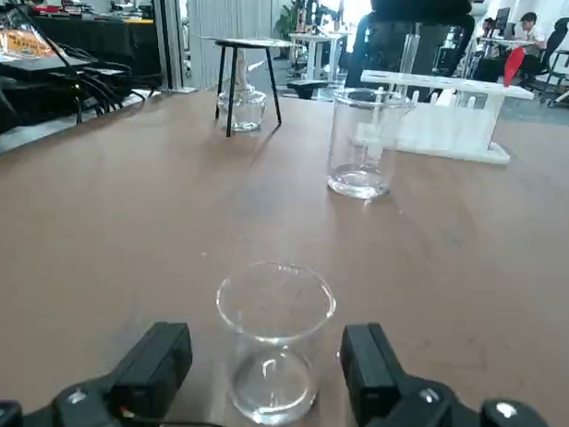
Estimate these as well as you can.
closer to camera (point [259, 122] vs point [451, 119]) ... point [451, 119]
